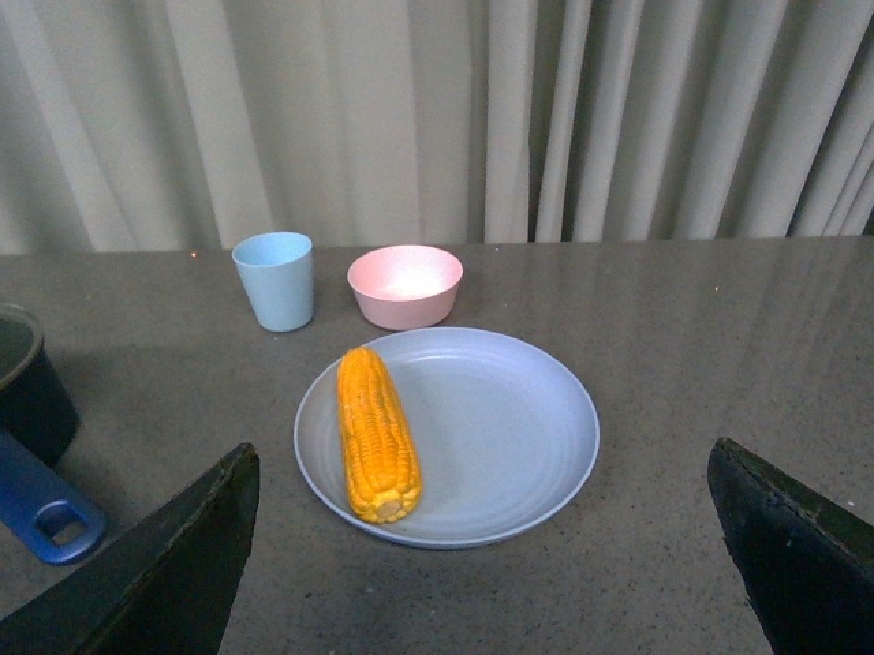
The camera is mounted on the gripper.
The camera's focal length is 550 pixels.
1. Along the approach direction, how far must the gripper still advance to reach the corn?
7.9 inches
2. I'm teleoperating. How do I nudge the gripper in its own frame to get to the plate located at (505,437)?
Right by 1.7 inches; down by 8.0 inches; forward by 9.5 inches
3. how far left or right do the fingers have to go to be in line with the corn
Left by 1.8 inches
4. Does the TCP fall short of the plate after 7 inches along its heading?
Yes
